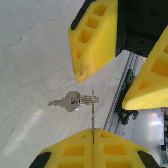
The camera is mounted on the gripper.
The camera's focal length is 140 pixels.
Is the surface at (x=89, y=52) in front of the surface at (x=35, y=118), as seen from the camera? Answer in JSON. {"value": true}
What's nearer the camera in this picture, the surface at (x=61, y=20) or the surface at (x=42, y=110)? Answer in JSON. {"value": "surface at (x=42, y=110)"}
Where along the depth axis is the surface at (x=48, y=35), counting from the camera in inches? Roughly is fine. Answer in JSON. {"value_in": 9}
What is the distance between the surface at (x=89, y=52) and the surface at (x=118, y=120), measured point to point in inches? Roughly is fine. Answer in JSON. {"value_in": 12}
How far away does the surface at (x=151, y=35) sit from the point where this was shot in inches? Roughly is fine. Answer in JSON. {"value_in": 5}
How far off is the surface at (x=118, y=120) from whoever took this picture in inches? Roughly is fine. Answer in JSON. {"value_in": 15}
